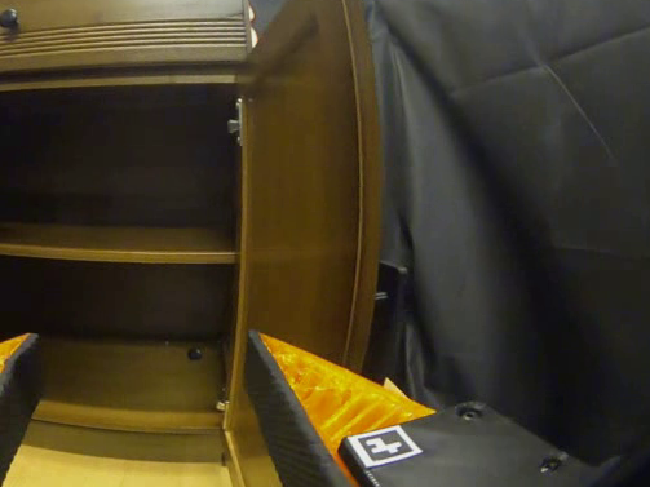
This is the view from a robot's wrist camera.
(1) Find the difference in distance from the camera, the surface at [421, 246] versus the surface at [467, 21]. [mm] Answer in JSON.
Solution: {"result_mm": 261}
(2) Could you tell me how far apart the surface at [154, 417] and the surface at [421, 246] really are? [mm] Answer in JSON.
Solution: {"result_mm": 787}
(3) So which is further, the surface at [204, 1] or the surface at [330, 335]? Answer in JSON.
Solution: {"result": "surface at [204, 1]"}
